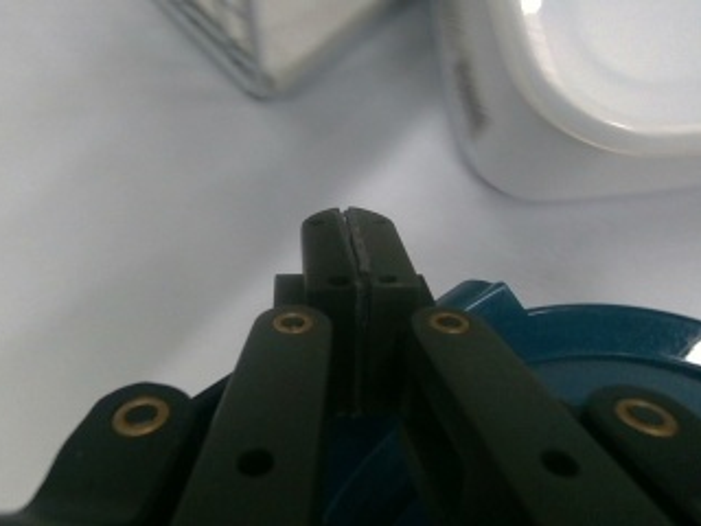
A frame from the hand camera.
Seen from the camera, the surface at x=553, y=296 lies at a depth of 0.167 m.
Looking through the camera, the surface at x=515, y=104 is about 0.131 m away.
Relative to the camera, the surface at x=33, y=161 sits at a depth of 0.159 m.
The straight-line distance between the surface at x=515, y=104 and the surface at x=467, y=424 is 0.100 m.
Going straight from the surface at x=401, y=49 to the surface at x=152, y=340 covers 0.138 m.
